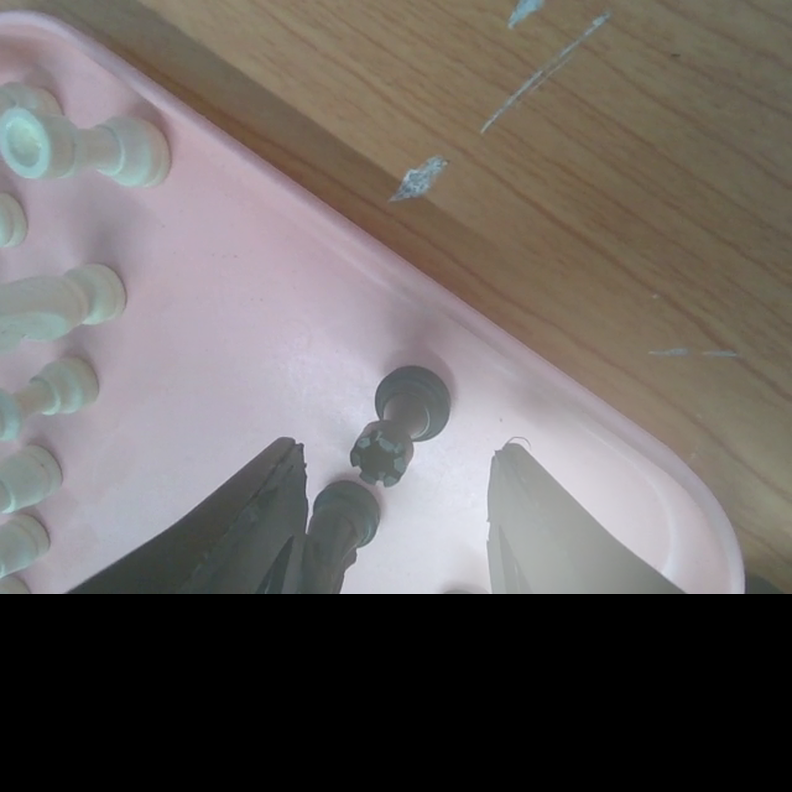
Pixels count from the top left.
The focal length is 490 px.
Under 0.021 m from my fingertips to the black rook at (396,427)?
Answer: yes
